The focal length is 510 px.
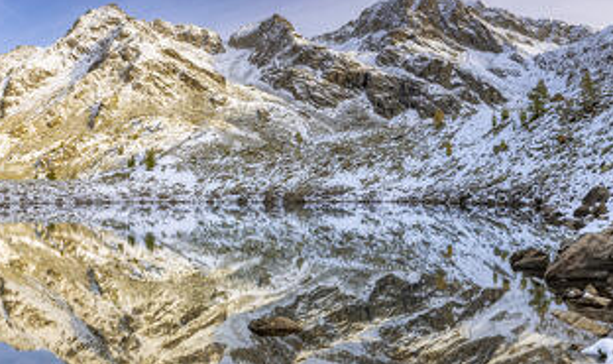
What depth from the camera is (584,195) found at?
3501 centimetres

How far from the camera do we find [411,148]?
73387mm

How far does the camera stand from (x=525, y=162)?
50.3 metres

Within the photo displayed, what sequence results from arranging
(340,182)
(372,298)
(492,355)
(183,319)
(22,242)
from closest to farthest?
(492,355) < (183,319) < (372,298) < (22,242) < (340,182)

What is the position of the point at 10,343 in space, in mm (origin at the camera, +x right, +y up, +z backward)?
(-7464, -4095, -11747)

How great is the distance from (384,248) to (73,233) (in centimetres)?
2359

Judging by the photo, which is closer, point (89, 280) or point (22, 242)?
point (89, 280)

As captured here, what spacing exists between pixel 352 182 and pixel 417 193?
14.3 meters

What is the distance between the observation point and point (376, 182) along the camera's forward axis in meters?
70.1

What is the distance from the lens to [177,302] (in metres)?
16.4

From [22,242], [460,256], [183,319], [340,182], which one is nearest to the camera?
[183,319]

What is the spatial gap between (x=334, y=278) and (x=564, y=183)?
1042 inches

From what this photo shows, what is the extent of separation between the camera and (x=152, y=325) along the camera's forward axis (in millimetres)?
13702

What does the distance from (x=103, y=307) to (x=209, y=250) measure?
12948 mm

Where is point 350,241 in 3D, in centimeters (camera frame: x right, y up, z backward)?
(239, -348, -3064)

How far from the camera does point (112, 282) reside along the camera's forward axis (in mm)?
19055

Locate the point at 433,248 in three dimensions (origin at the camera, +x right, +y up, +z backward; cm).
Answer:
(607, -337, -2681)

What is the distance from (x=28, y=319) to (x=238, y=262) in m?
11.4

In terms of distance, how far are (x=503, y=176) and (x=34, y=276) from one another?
4312 centimetres

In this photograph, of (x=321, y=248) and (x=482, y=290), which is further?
(x=321, y=248)

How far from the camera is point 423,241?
29.8 meters

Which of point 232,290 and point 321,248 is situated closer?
point 232,290

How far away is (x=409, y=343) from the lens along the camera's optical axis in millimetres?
12686
